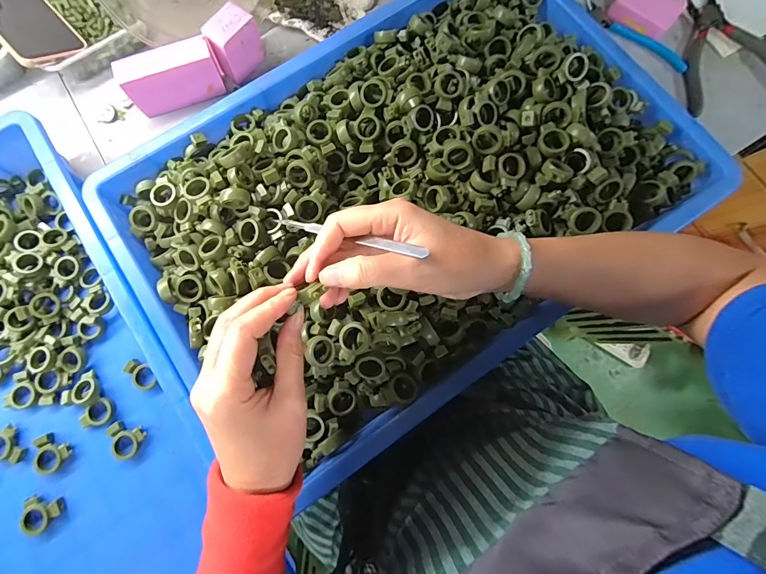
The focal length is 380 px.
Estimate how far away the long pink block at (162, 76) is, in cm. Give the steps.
Edges: (122, 91), (217, 61)
Real size ≈ 12.0 cm
Apparent size = sqrt((217 - 122)^2 + (91 - 61)^2) = 100 px
Depth = focal length * real size / apparent size = 380 * 12.0 / 100 = 45.6 cm
